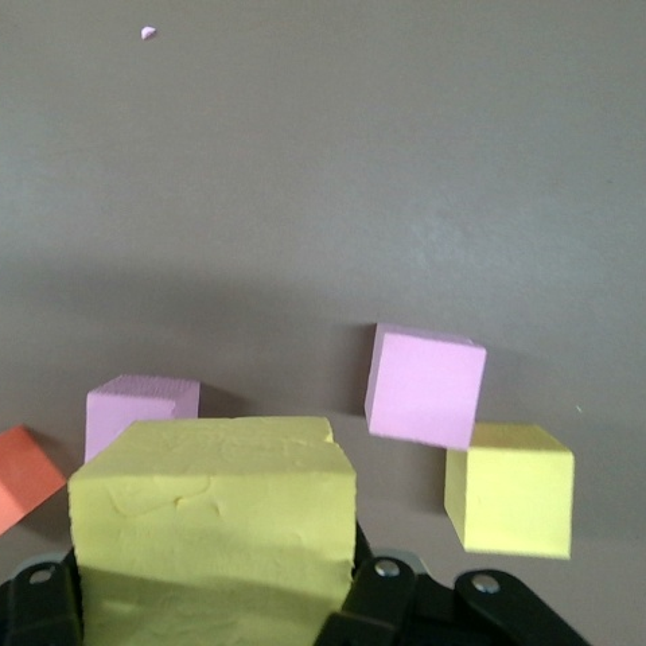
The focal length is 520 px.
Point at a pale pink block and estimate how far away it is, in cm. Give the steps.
Position in the image: (127, 400)
Endpoints: (87, 425), (196, 381)
Span in pixels = √((196 - 87)² + (425 - 381)²) = 118 px
Real span ≈ 8.2 cm
Depth = focal length · real span / span in pixels = 520 · 8.2 / 118 = 36.1 cm
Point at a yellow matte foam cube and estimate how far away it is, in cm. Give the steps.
Position in the image: (509, 485)
Endpoints: (505, 553), (513, 424)
Span in pixels = √((513 - 505)² + (553 - 424)²) = 129 px
Real span ≈ 8.1 cm
Depth = focal length · real span / span in pixels = 520 · 8.1 / 129 = 32.7 cm
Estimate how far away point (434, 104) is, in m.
0.342
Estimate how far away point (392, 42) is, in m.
0.342
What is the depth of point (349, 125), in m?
0.351
